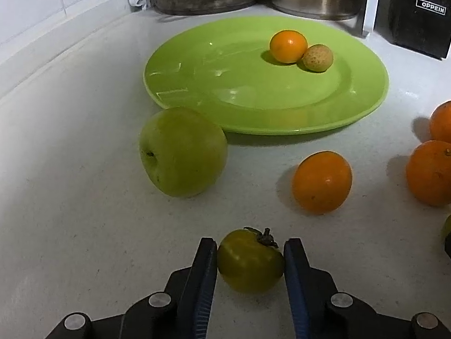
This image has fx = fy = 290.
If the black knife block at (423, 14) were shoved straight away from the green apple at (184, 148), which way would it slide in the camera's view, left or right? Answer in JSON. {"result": "right"}
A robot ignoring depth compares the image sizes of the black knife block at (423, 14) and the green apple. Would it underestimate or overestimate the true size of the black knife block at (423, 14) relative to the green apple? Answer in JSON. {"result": "underestimate"}
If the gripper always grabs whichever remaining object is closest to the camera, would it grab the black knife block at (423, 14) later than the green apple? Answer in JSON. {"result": "yes"}
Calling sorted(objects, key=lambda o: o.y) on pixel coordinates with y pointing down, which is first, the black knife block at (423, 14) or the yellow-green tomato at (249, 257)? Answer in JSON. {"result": "the black knife block"}
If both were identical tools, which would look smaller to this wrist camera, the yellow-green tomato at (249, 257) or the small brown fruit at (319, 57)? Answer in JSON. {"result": "the small brown fruit"}
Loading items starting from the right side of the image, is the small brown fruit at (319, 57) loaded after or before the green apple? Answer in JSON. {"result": "before"}
